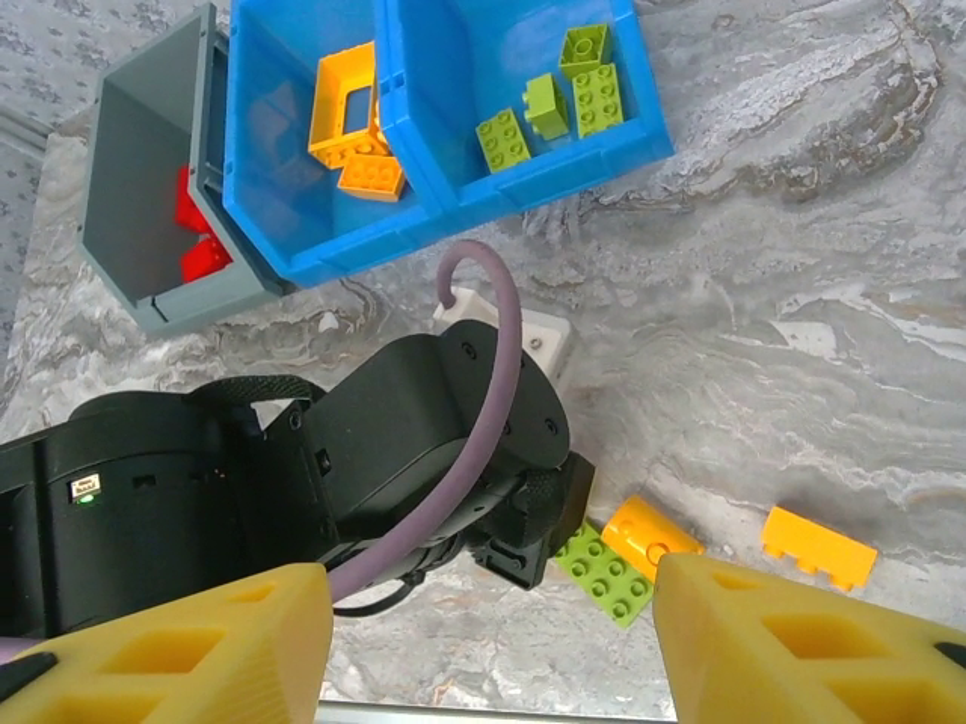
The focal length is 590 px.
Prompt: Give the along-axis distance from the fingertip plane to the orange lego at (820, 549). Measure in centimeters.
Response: Looks like 14.6 centimeters.

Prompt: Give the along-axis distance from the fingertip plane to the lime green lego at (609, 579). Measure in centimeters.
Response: Looks like 18.7 centimeters.

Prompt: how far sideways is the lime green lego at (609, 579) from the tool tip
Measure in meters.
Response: Approximately 0.072 meters to the right.

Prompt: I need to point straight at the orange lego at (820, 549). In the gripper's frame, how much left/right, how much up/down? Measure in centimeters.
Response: Move the gripper 16.1 centimeters to the right and 13.0 centimeters down.

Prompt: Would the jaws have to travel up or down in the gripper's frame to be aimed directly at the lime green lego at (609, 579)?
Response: Move the gripper down.

